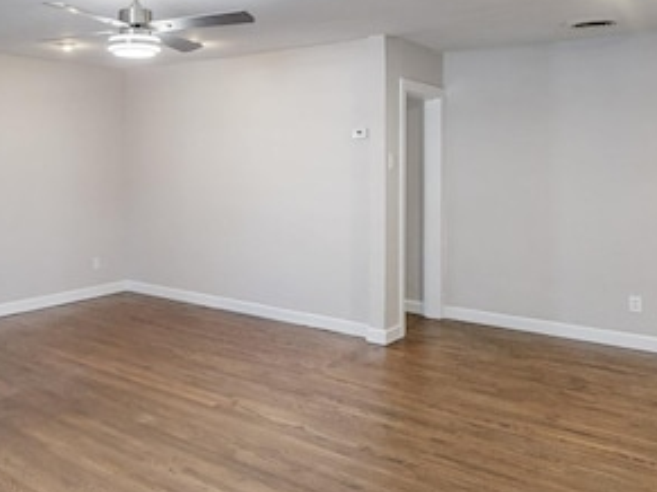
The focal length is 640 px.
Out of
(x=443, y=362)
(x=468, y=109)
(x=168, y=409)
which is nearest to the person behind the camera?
(x=168, y=409)

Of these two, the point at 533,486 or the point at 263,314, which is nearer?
the point at 533,486

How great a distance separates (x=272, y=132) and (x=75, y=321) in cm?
256

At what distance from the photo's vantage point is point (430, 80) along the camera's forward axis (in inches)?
231

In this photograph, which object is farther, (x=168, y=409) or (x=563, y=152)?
(x=563, y=152)

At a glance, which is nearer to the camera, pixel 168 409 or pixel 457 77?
pixel 168 409

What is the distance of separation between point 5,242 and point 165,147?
6.17 feet

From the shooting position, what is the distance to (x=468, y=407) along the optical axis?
4.22 metres

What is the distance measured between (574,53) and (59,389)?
4.78 metres

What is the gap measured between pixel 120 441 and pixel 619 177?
4.27 m

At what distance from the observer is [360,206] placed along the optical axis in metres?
5.61

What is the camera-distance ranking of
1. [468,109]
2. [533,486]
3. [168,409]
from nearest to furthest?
[533,486]
[168,409]
[468,109]

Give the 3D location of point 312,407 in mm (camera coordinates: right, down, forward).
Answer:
(-121, 963, 4134)

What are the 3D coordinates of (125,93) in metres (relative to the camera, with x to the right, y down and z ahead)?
(-2.33, -1.75, 7.00)

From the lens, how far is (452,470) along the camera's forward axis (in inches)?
134

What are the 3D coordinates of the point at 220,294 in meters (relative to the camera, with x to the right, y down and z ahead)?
(-1.13, 0.47, 6.61)

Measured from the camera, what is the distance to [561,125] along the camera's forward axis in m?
5.64

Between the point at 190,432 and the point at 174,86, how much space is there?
13.4ft

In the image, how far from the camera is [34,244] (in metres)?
6.27

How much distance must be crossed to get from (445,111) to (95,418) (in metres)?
4.07

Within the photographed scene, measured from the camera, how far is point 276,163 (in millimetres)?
6034

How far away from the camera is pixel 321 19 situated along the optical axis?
4517mm

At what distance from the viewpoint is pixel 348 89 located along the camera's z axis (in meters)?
5.50
